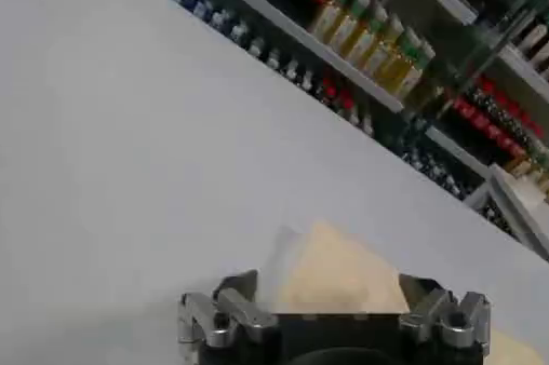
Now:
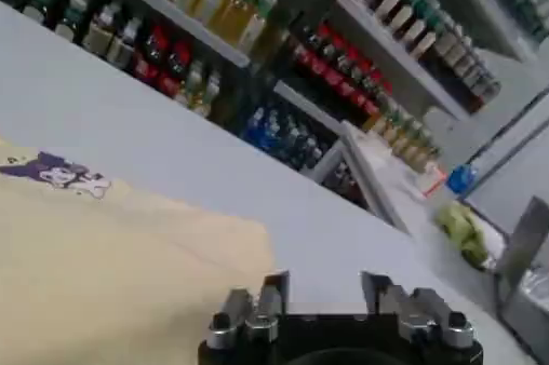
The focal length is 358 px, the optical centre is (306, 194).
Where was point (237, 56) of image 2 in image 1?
[392, 102]
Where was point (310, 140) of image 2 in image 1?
[449, 178]
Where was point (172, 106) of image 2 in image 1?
[406, 166]
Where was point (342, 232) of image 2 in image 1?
[535, 279]
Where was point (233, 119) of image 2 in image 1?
hidden
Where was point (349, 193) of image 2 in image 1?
hidden
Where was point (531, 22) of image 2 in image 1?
out of view
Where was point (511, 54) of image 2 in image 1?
out of view
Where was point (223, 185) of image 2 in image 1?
[456, 233]
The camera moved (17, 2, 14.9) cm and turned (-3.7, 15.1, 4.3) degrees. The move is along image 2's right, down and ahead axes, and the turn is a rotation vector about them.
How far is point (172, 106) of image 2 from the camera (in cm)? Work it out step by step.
In image 1: (406, 166)
Lens distortion: small
Without the rotation = (406, 166) rotated by (3.7, -15.1, -4.3) degrees = (306, 140)
Parallax in x = 306 − 172 = 134 px
Pixels from centre = 306 − 306 = 0 px
Depth = (focal length × move right − pixels from centre × move ahead) / parallax = (358 × 17 − 0 × 14.9) / 134 = (6086 − 0) / 134 = 6086 / 134 = 45.4 cm
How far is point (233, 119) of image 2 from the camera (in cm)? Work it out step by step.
In image 1: hidden, so can't triangulate
Estimated depth ≈ 121.3 cm
